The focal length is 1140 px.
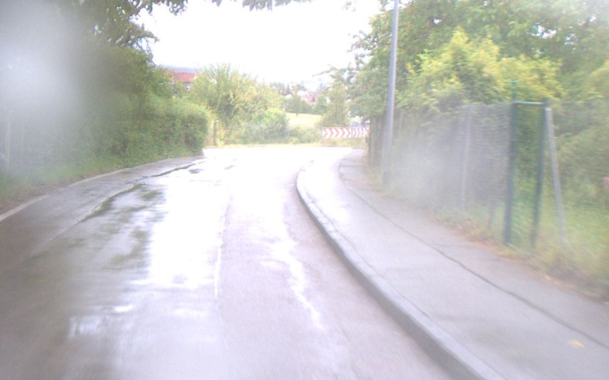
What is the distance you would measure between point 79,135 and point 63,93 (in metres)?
1.47

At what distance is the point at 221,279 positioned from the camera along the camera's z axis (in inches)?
429

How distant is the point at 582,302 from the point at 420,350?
1.80 metres

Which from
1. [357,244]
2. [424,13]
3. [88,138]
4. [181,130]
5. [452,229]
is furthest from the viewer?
[181,130]

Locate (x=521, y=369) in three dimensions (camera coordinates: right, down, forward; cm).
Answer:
(123, 97, 668)

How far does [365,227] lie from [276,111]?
5929cm

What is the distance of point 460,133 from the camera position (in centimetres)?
1597

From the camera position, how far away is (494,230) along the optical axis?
13189mm

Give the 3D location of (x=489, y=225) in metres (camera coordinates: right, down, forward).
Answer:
(2.15, 0.38, 13.50)

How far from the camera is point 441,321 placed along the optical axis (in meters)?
8.01

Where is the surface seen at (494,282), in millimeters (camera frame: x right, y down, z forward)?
(1590, 738, 9814)

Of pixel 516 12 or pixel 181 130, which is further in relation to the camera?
pixel 181 130

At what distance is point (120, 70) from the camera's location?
99.2ft

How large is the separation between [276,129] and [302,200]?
5223cm

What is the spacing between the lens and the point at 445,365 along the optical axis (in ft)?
23.9

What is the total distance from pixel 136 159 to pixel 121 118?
2094mm

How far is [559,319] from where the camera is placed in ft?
26.9

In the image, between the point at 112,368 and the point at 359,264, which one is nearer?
the point at 112,368

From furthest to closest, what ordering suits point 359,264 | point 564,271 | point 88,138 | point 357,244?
point 88,138 → point 357,244 → point 359,264 → point 564,271

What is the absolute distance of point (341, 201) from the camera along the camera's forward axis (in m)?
18.8

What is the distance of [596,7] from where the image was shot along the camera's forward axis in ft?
88.8

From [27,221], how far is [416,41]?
1636 cm
